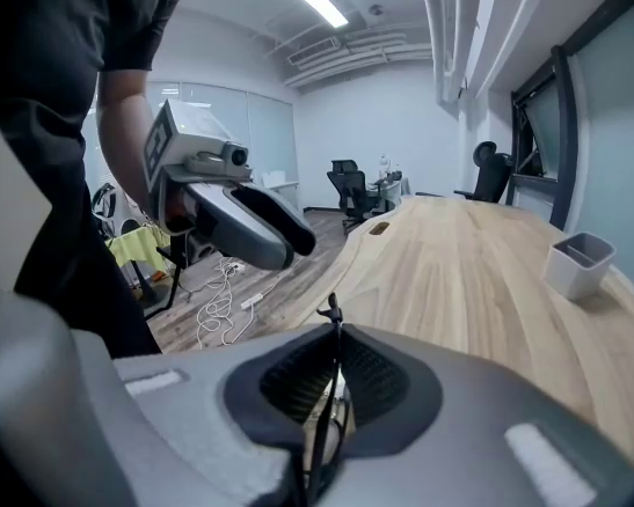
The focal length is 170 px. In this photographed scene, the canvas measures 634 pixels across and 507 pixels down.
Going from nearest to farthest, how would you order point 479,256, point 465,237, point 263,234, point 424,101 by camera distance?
point 263,234 → point 479,256 → point 465,237 → point 424,101

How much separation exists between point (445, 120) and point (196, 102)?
147.35 inches

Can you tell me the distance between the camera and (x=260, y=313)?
1.292 m

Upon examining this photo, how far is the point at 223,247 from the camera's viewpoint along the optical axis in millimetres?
121

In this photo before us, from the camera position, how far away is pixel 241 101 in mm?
2171

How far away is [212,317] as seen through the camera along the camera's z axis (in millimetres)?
1252

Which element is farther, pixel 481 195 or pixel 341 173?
pixel 341 173

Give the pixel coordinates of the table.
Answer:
(501, 289)

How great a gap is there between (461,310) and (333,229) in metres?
2.695

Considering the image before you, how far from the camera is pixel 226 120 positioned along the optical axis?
213.0 cm

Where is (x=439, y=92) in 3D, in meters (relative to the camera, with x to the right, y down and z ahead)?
(1.677, -2.265, 1.480)

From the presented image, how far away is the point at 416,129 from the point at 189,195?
3312 mm

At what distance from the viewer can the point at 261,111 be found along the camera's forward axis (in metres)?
2.529

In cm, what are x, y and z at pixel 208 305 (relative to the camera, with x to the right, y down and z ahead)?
(-93.3, 44.9, 138.1)

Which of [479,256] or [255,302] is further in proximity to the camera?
[255,302]

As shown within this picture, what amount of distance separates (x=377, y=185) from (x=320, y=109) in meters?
2.135

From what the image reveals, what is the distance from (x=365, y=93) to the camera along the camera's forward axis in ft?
7.543

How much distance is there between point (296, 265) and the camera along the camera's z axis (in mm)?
1898
